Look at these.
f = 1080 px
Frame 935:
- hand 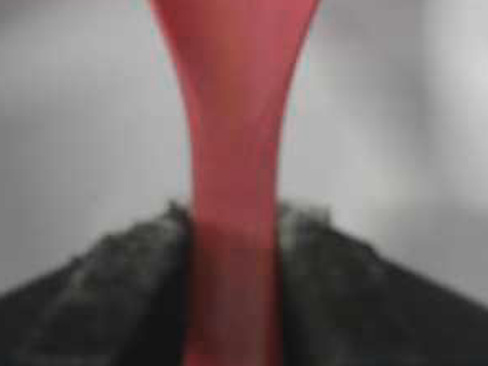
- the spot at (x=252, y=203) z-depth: 15.7cm
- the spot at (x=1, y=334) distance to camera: 9.8cm
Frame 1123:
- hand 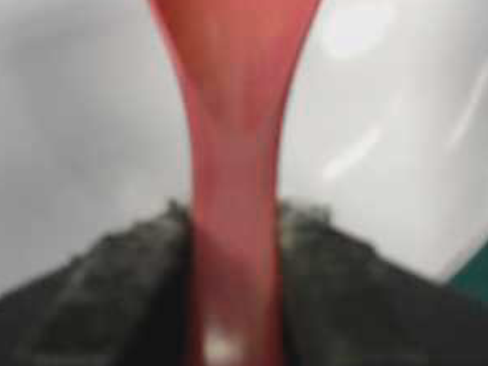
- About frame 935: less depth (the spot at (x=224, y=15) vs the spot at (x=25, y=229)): the spot at (x=224, y=15)
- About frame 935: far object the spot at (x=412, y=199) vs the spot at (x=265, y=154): the spot at (x=412, y=199)
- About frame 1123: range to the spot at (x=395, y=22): 27.7cm
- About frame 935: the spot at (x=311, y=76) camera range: 22.5cm
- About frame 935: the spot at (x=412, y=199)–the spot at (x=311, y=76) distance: 3.3cm
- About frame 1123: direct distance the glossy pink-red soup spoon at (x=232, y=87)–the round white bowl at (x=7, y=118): 12.8cm
